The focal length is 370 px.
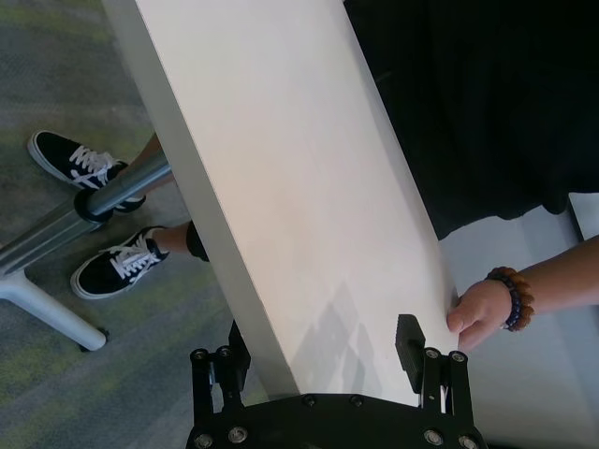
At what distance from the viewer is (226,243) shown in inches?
5.65

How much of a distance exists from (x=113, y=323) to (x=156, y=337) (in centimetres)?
12.4

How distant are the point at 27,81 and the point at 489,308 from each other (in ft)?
3.581

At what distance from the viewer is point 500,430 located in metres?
1.353

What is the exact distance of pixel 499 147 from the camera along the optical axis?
18.21 inches

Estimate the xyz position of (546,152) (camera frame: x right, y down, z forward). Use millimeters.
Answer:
(291, -87, 432)

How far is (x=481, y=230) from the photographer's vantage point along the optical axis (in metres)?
1.197

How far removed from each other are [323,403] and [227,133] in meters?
0.111

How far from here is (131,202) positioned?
93.6 centimetres

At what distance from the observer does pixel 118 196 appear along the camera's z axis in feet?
1.464

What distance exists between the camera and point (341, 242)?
8.81 inches

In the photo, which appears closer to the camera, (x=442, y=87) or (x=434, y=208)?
(x=442, y=87)

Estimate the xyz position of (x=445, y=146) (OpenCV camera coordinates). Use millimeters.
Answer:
(197, -108, 496)

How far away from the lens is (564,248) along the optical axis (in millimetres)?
1098

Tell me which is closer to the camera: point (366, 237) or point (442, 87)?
point (366, 237)

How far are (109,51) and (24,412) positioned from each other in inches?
38.65

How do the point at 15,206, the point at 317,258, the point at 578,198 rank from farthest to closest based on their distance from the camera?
the point at 578,198 > the point at 15,206 > the point at 317,258

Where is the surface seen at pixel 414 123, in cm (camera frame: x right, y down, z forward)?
(15.6, -14.1, 50.0)

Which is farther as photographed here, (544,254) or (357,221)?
(544,254)

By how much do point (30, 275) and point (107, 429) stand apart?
375 millimetres

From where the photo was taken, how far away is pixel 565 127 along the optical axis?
0.409 meters

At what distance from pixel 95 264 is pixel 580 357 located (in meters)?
1.436

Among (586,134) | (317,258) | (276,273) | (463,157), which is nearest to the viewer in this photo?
(276,273)
